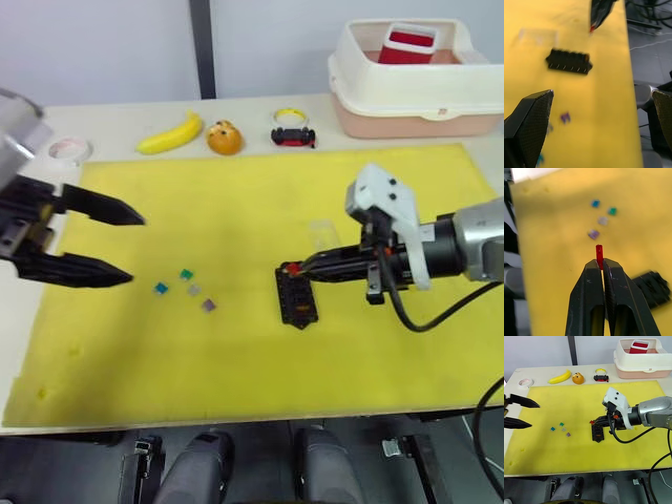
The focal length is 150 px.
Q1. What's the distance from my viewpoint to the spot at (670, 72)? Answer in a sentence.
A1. The photo places the spot at (670, 72) at a depth of 26.5 in.

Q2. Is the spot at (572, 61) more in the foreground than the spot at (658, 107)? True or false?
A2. False

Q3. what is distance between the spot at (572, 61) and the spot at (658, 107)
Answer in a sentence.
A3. The distance separating the spot at (572, 61) and the spot at (658, 107) is roughly 9.3 in.

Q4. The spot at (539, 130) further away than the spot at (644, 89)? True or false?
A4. False

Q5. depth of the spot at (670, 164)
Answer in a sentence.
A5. Judging by eye, the spot at (670, 164) is 14.3 in from the camera.

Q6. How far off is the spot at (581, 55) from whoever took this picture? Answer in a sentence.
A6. In camera coordinates, the spot at (581, 55) has a depth of 12.4 in.

